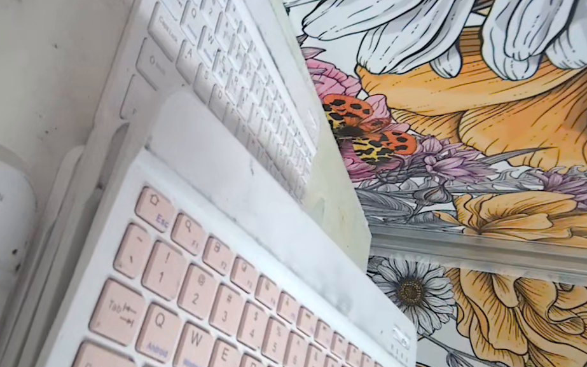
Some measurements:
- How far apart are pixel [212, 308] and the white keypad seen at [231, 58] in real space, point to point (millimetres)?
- 131 mm.
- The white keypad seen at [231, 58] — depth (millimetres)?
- 236 mm.
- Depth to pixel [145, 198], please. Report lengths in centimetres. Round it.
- 13 cm.
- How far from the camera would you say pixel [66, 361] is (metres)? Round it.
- 0.11 m.
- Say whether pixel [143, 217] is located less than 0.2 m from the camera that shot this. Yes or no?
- Yes.
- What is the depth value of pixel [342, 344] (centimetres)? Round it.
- 26 cm.
